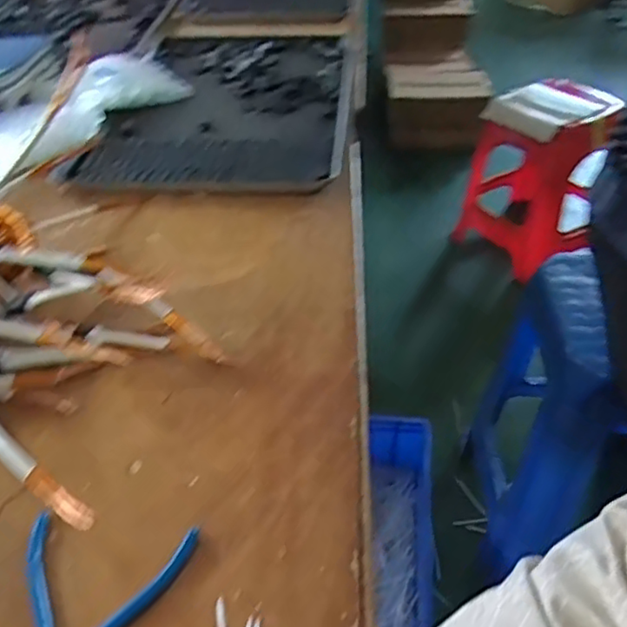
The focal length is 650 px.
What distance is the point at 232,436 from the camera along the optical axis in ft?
1.871

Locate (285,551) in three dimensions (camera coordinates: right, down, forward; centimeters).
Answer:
(-2.1, 17.9, 48.5)

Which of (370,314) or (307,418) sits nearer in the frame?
(307,418)

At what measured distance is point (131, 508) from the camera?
1.703 feet

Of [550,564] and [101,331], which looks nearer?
[550,564]

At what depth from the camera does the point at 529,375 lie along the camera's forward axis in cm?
133.0

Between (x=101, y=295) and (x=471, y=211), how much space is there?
1418mm

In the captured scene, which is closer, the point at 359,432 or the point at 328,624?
the point at 328,624

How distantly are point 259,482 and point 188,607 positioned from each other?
0.361 ft

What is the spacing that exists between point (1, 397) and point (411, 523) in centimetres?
87.3

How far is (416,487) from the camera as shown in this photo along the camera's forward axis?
1.296 m

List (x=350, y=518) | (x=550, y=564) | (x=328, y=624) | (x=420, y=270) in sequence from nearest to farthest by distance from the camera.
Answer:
(x=550, y=564) → (x=328, y=624) → (x=350, y=518) → (x=420, y=270)

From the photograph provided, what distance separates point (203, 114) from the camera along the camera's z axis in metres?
1.068

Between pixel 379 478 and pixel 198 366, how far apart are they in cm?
76.8

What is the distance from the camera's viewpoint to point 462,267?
1948 mm

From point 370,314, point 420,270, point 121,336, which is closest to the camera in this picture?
point 121,336

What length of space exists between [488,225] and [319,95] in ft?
2.975

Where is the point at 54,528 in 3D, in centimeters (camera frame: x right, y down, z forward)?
(-20.2, 16.7, 50.2)

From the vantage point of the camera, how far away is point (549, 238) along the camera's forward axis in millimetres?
1827

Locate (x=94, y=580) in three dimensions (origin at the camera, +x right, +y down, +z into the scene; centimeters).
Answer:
(-16.1, 19.6, 47.3)

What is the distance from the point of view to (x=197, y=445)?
56.2 centimetres

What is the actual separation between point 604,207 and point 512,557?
0.607m

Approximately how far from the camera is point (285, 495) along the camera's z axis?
522 mm
